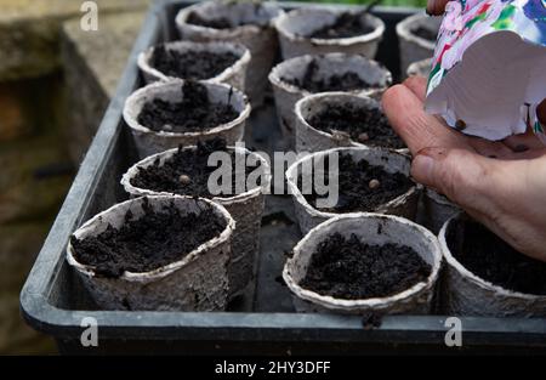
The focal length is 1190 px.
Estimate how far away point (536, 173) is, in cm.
48.3
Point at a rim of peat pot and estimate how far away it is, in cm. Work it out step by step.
Location: (160, 270)
Edges: (67, 250), (234, 227)
Size in the image = sqrt((234 - 67)^2 + (250 - 227)^2) = 169 px
True size ≈ 7.5 cm
Depth = focal length * true size / size in the image = 1190 * 7.5 / 169 = 52.8 cm
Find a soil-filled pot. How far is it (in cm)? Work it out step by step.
Location: (155, 255)
Edges: (67, 259), (229, 250)
Size in the image = sqrt((229 - 67)^2 + (259 - 250)^2) = 162 px
True size ≈ 7.3 cm
Depth = focal length * true size / size in the image = 1190 * 7.3 / 162 = 53.6 cm
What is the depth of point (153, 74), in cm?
70.3
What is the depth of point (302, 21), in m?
0.791
